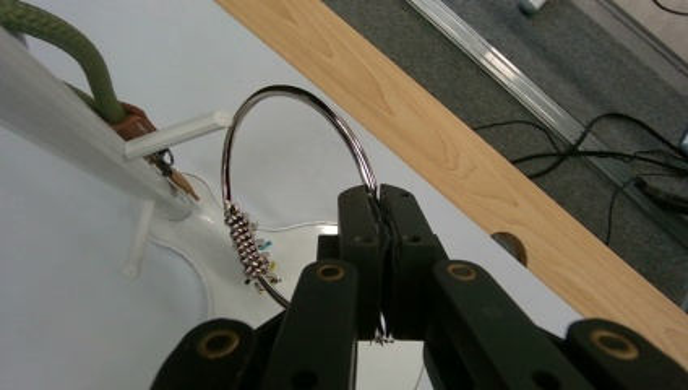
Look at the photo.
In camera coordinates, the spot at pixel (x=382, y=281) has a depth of nine centimetres.
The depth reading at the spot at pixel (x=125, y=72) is twenty-nine centimetres.
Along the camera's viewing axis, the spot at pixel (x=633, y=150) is one hundred seventeen centimetres out.
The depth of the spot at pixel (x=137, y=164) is sixteen centimetres.
